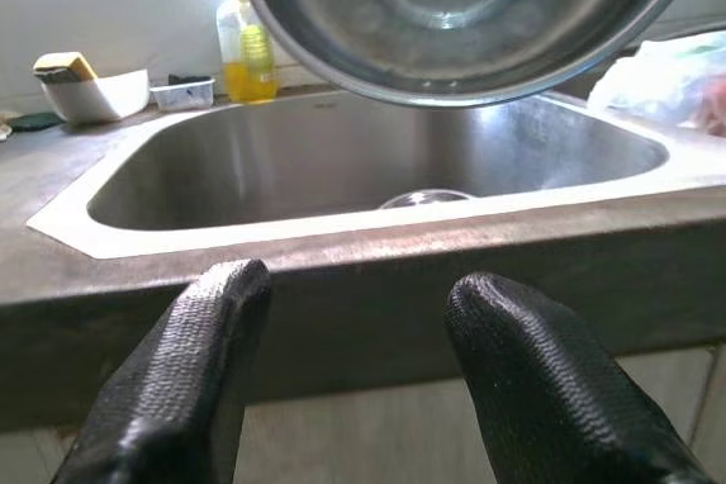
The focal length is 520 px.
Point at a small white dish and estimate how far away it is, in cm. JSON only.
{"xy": [91, 88], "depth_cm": 63.2}
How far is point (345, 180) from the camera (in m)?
0.75
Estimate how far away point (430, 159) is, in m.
0.71
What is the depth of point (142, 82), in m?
0.68
